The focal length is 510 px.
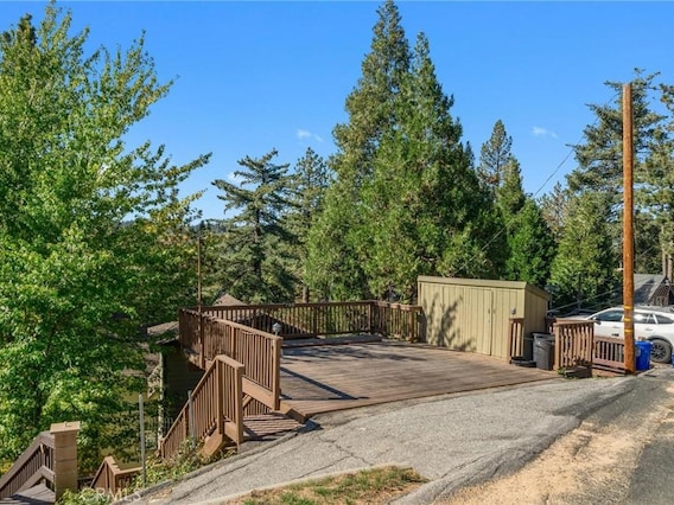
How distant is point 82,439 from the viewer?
29.6ft

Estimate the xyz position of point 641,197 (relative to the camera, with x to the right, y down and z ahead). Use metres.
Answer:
(16.86, -3.06, 28.65)

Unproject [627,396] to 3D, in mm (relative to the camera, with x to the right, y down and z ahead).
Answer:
(4734, 2353, 8435)

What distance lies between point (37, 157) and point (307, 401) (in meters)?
8.39

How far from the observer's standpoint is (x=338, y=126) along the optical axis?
26.3 meters

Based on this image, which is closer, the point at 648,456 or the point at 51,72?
the point at 648,456

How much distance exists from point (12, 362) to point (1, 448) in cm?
157

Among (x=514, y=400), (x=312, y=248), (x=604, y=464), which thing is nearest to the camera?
(x=604, y=464)

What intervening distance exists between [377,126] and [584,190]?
1226 inches

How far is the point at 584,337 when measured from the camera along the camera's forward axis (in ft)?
34.6

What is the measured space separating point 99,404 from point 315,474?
20.1ft

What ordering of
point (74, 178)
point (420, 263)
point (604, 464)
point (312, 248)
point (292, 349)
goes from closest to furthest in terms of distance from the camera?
point (604, 464), point (74, 178), point (292, 349), point (420, 263), point (312, 248)

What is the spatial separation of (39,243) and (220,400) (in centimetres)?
535

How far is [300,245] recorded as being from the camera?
1378 inches

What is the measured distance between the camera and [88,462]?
34.8 ft

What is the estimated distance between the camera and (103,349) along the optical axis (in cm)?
1012

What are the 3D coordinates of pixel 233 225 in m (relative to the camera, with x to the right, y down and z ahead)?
(-6.85, -1.76, 33.72)

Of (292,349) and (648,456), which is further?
(292,349)

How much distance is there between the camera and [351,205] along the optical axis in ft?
69.7

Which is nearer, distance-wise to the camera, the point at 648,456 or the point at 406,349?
the point at 648,456

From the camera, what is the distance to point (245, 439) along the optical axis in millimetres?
6749

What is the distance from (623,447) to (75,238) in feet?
30.8

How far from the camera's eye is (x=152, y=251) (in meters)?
11.5
